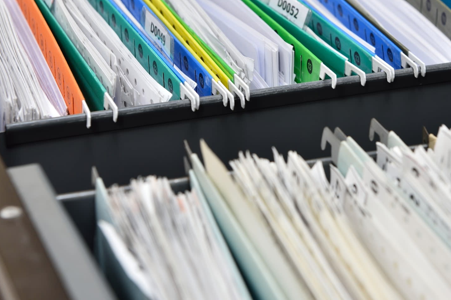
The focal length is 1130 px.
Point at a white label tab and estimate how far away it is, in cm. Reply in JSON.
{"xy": [158, 33], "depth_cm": 98.1}
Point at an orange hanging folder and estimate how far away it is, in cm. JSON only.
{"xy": [31, 15], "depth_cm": 102.8}
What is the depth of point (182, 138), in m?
0.881
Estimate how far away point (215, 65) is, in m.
0.918
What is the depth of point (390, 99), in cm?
92.7
